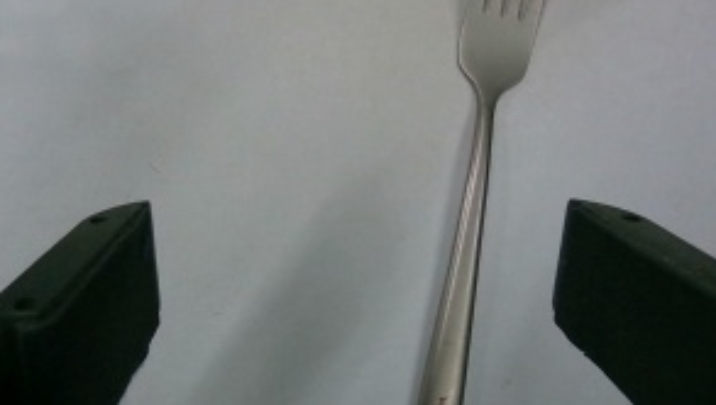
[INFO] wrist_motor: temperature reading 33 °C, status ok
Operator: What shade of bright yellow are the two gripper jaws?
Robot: They aren't yellow; they're black.
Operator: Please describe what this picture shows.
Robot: A silver metal fork lies on a plain pale surface between two dark gripper jaws.
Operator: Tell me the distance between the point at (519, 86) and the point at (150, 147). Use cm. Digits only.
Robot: 11.9
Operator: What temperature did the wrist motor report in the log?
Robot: 33 °C
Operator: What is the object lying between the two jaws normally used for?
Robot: Picking up and eating food.
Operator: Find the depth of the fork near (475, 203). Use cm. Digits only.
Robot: 16.5
